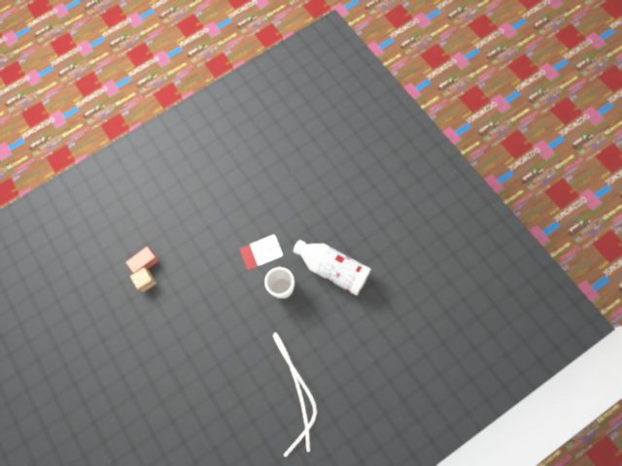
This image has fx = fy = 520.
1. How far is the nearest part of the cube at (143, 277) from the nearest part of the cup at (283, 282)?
About 259 millimetres
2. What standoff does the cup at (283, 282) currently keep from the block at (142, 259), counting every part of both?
About 267 millimetres
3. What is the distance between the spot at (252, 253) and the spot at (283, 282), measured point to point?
About 99 millimetres
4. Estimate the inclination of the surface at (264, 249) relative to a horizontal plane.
About 0 degrees
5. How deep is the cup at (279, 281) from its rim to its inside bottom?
About 65 millimetres
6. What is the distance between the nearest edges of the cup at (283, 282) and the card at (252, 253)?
About 47 millimetres
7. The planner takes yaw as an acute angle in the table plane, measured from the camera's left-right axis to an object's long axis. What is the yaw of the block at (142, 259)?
About 39 degrees
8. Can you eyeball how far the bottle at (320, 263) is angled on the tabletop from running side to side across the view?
About 30 degrees
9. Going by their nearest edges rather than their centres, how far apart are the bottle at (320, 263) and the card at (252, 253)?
About 37 millimetres
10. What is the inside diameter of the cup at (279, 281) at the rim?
About 55 millimetres
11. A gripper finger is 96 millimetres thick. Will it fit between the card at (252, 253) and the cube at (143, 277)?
Yes
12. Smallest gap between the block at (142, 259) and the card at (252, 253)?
About 189 millimetres
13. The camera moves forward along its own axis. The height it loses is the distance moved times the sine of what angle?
About 72 degrees
